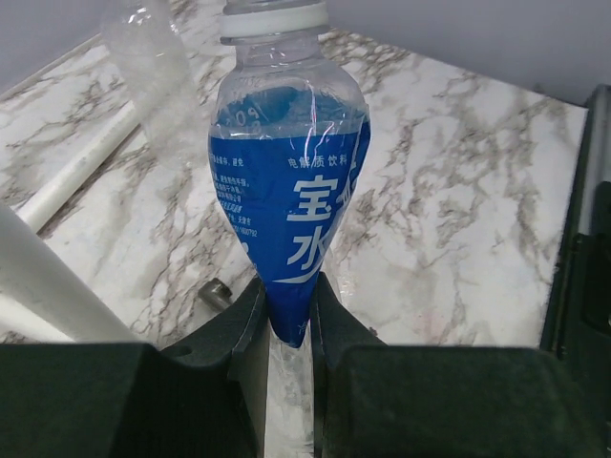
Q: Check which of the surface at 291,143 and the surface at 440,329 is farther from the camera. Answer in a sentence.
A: The surface at 440,329 is the farther one.
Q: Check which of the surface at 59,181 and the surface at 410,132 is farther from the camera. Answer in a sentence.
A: The surface at 410,132 is the farther one.
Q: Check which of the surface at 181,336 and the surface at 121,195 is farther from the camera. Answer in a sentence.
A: The surface at 121,195 is the farther one.
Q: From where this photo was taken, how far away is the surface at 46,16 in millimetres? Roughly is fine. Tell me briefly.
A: Maybe 533 millimetres.
